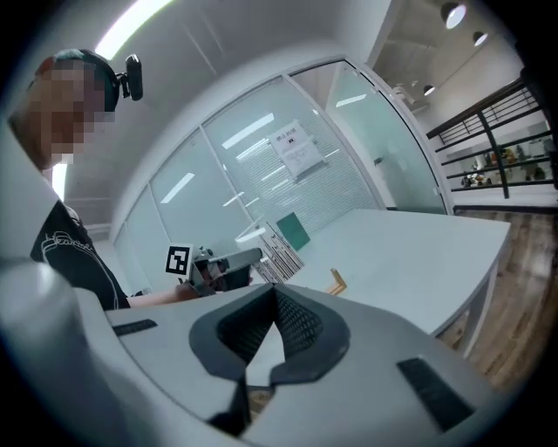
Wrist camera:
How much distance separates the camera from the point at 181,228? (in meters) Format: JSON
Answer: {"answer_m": 1.355}
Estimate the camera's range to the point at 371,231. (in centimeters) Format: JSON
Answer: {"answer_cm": 51.9}
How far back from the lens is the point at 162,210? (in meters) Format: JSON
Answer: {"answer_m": 1.386}
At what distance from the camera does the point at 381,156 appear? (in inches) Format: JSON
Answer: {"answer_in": 43.1}
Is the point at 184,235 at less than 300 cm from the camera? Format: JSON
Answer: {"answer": true}
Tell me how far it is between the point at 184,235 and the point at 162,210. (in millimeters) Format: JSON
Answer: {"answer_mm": 497}
